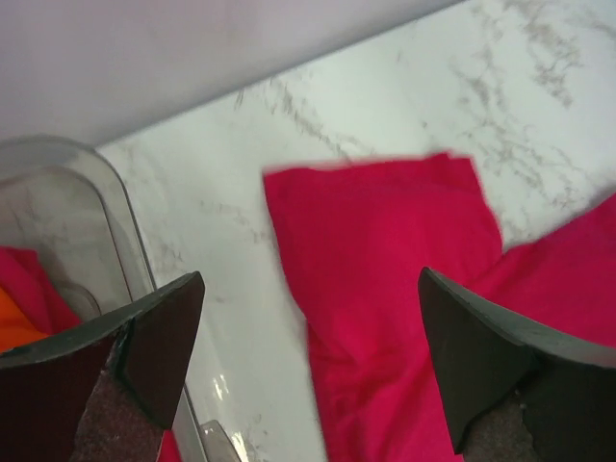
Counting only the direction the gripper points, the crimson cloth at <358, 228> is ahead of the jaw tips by 11.3 centimetres.
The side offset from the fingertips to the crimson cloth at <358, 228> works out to 3.8 centimetres to the right.
